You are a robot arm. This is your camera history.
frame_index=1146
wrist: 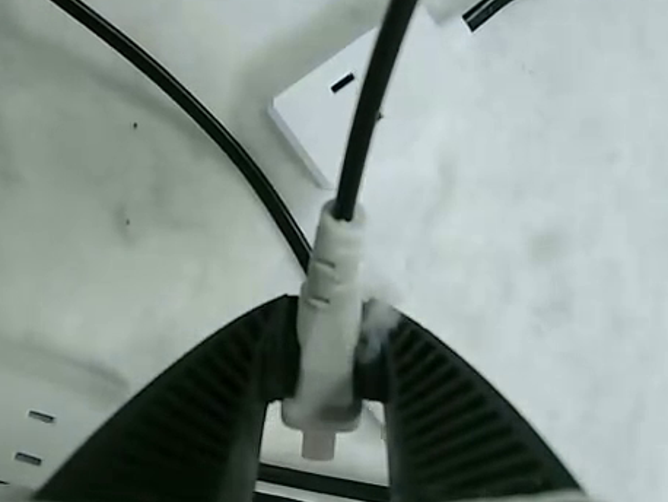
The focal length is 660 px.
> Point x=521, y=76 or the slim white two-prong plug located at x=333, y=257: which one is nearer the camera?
the slim white two-prong plug located at x=333, y=257
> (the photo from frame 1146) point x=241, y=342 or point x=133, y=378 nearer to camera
point x=241, y=342
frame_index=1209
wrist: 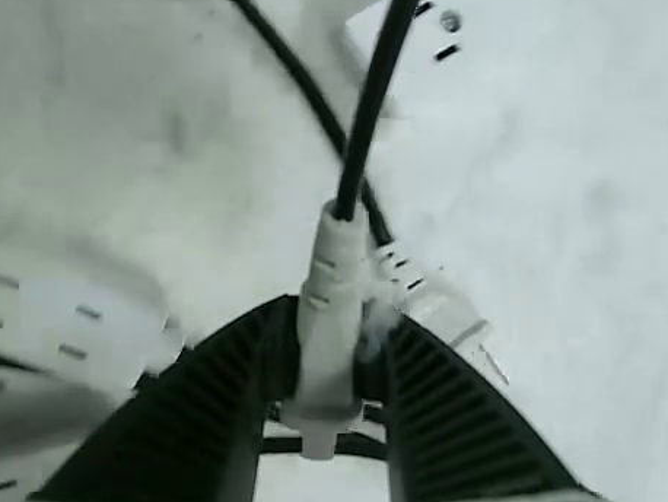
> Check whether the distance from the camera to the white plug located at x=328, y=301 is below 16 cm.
yes
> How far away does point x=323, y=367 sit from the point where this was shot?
12.6 cm
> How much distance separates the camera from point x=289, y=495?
20.1 cm
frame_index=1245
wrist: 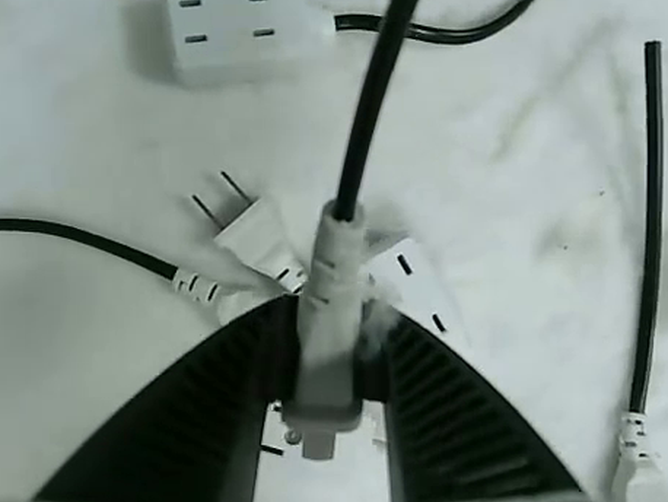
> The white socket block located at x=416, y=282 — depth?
20.7 cm
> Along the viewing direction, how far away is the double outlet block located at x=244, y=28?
22.4 cm
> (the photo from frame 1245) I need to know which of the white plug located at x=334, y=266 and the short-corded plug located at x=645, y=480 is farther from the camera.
the short-corded plug
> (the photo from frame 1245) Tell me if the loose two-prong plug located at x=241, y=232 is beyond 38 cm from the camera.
no
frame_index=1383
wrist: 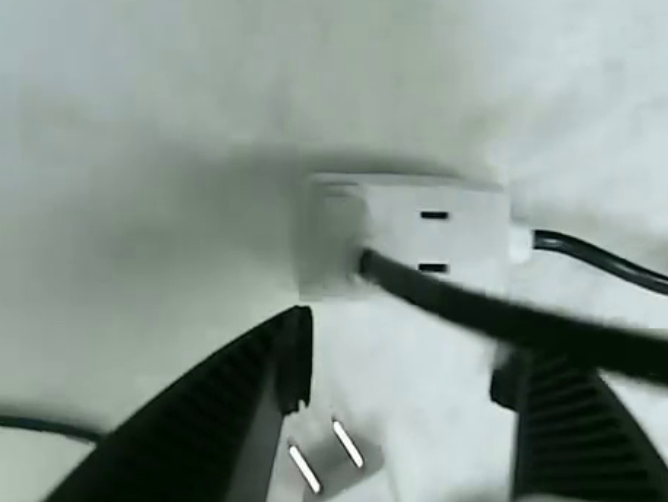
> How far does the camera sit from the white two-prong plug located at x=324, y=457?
16.9 cm
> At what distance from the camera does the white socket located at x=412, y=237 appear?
14.1 cm
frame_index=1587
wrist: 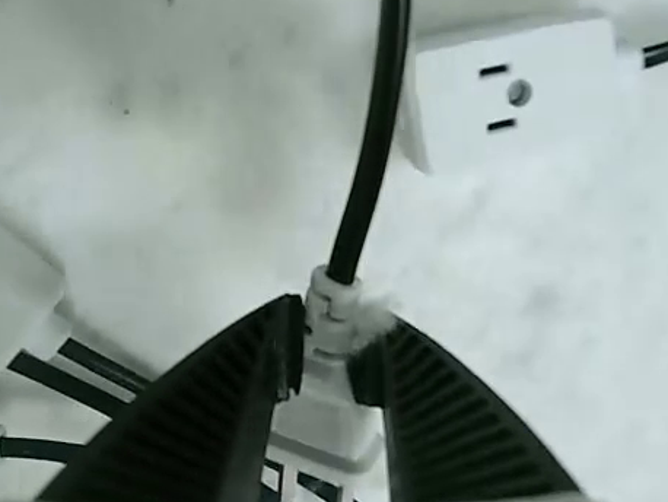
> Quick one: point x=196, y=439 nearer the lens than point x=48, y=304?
yes
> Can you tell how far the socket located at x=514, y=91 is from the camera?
14.4 cm
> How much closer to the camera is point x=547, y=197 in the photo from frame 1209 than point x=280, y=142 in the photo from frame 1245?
4.2 cm
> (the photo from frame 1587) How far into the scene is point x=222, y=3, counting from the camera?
15.1 cm
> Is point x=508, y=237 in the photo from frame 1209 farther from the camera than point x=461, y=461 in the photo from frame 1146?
yes
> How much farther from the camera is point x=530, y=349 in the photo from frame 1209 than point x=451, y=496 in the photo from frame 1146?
10.7 cm
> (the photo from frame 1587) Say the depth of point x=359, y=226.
12.1 cm
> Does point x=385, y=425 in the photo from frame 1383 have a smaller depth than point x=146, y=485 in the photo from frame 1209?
no
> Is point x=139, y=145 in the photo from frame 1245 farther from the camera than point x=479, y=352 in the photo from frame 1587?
yes
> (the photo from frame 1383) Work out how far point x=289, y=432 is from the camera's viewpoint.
16.7 cm
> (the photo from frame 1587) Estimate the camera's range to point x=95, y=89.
15.7 cm
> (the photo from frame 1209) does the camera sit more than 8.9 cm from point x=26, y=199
yes
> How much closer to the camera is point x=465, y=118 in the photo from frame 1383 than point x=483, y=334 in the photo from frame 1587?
2.5 cm
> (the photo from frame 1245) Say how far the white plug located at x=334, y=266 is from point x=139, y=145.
12.9 cm
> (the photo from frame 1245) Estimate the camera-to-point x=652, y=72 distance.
21.3 cm
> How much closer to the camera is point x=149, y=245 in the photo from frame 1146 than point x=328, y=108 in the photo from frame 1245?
4.0 cm
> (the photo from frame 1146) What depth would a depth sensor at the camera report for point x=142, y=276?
19.0 cm
